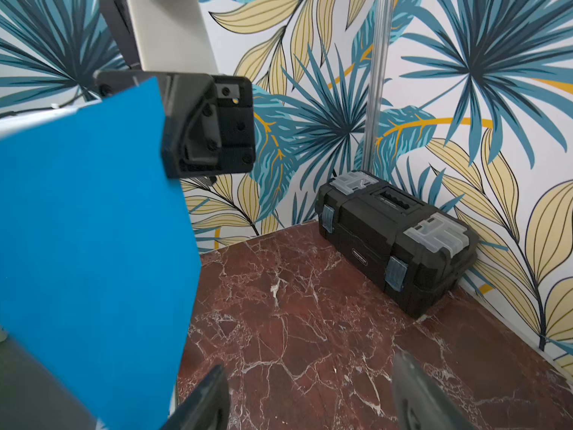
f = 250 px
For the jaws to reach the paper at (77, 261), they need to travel 6 cm left, 5 cm up and 1 cm back.
